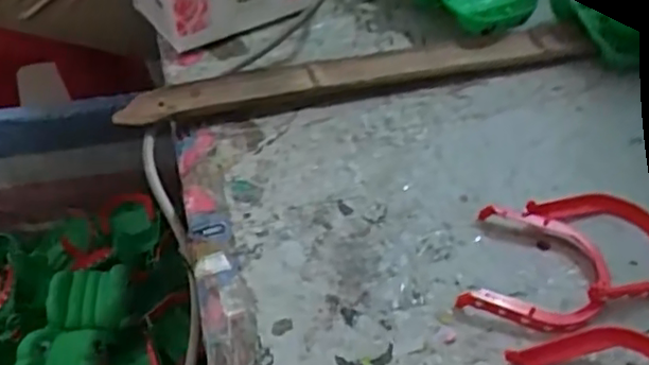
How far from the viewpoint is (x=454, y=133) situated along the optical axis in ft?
1.485

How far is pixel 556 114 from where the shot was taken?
1.527 ft

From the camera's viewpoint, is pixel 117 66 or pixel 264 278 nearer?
pixel 264 278

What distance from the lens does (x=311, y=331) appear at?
14.14 inches

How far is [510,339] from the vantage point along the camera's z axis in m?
0.355

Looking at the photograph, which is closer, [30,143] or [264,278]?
[264,278]

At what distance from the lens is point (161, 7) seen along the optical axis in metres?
0.482

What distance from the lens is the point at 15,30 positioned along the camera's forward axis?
0.839m

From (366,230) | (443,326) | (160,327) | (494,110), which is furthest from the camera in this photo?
(160,327)

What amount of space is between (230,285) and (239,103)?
130 mm

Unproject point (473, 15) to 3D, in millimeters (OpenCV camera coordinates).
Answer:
(107, -120, 493)

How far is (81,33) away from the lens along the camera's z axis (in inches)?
33.00

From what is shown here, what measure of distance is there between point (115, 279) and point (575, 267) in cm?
53.5

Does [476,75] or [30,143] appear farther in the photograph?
[30,143]

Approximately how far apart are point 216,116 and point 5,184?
0.555 metres

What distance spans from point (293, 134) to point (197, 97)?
6.8 centimetres

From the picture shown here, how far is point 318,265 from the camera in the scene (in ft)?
1.262

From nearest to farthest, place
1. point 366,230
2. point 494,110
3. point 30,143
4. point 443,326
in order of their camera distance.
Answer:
point 443,326, point 366,230, point 494,110, point 30,143

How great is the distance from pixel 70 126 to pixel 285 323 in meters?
0.569

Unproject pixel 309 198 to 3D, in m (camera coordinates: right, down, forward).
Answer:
(-0.009, 0.010, 0.415)

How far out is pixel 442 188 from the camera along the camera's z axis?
16.55 inches

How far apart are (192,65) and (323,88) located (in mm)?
98

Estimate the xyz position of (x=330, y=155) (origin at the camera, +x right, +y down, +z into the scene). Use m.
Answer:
(0.004, -0.017, 0.437)
